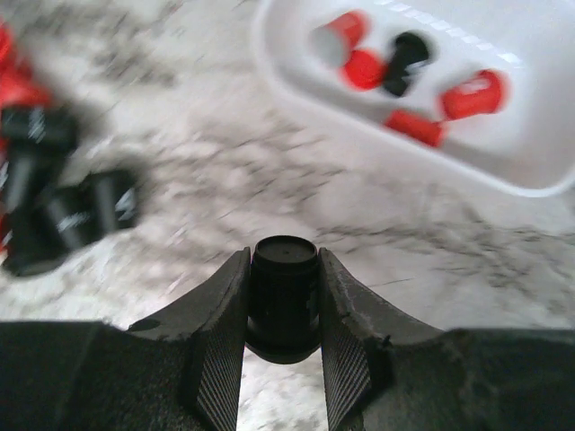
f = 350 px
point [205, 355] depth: 0.073 metres.
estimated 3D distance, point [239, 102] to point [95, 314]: 0.194 metres.
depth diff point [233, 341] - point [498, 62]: -0.202 metres.
